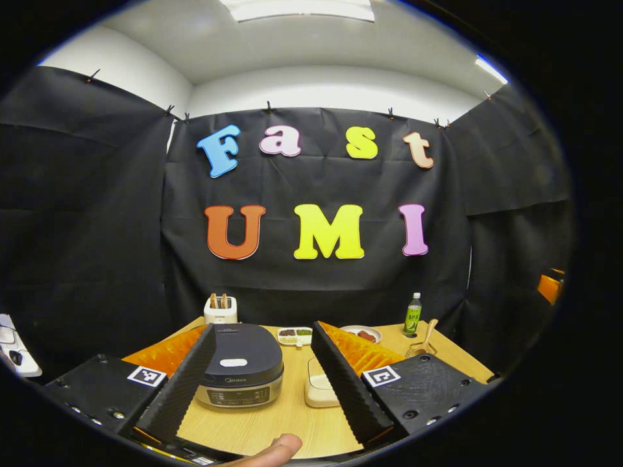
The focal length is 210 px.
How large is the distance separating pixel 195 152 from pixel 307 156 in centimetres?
61.3

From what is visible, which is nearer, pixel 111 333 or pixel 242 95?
pixel 111 333

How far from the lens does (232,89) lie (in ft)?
4.134

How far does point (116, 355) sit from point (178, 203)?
94.8 cm

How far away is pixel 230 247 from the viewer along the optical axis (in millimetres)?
891

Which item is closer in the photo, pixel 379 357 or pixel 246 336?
pixel 379 357

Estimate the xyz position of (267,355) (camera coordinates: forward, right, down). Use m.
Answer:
(0.321, -0.071, 0.261)

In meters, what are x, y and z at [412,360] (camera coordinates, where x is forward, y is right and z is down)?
(0.078, 0.057, 0.071)

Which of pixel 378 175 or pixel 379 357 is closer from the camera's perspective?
pixel 379 357

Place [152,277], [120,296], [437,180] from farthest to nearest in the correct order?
1. [437,180]
2. [152,277]
3. [120,296]

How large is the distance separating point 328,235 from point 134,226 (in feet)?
3.002

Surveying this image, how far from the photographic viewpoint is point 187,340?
0.327 ft

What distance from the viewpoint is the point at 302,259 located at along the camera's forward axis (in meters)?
0.929

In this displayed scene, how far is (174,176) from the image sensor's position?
87.4 cm

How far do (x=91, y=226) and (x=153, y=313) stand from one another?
579 mm

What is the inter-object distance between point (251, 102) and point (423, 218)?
142.9 cm

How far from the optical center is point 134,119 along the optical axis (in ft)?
1.917

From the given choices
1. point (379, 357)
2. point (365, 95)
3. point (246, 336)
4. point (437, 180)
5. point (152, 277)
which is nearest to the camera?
point (379, 357)

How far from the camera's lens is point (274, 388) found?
0.279 meters

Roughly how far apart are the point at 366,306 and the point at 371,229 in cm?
42.3

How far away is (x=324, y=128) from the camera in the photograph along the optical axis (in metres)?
0.984

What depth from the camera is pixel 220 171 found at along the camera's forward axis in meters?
0.931

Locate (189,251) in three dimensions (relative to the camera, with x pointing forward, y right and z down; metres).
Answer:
(0.865, -0.582, 0.098)
